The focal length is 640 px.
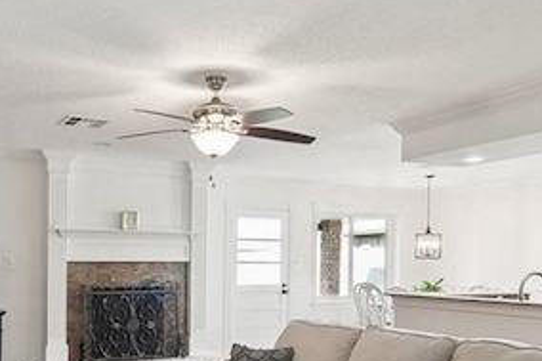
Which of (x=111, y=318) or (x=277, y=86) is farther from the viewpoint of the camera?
(x=111, y=318)

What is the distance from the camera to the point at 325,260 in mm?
8664

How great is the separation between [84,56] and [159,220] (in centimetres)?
372

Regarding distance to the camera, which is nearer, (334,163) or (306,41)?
(306,41)

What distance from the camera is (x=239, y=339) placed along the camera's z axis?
780cm

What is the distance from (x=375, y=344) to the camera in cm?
345

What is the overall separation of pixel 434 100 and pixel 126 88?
2.07 metres

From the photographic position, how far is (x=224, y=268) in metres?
7.74

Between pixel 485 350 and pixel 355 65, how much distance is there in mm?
1687

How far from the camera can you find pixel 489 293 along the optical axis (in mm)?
7303

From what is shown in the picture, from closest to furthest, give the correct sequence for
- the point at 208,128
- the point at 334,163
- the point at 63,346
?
the point at 208,128, the point at 63,346, the point at 334,163

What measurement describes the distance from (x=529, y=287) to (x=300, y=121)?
4618 mm

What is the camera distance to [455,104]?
15.2ft

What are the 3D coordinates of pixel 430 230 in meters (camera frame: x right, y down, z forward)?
(2.27, 0.74, 9.41)

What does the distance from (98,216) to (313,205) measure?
3011mm

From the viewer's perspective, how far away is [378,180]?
8.59m

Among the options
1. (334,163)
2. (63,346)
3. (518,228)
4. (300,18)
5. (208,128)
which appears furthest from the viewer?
(518,228)

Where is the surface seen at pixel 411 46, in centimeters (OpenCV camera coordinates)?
(70, -67, 346)

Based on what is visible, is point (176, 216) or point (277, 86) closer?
point (277, 86)

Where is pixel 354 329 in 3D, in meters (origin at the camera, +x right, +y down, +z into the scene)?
(0.49, 0.89, 3.77)

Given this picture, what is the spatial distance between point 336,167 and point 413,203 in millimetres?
2393

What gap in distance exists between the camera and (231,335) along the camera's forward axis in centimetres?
772

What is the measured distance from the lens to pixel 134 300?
6.59 m
